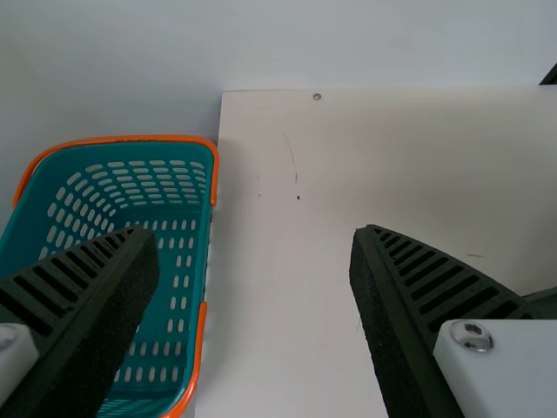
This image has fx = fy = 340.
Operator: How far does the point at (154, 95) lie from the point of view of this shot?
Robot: About 61.0 cm
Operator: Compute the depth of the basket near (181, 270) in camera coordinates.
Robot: About 56.2 cm
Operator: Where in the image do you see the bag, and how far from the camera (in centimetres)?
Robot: Not in this picture
